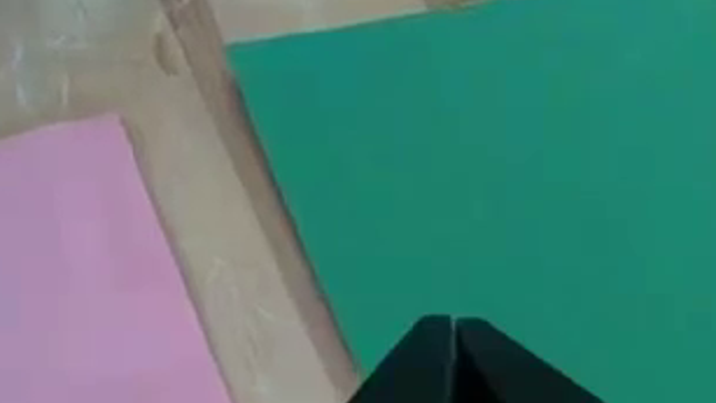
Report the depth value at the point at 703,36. About 28.8 centimetres.
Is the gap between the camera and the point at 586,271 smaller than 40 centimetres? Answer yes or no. yes
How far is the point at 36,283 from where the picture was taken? I'd estimate 20.5 centimetres.
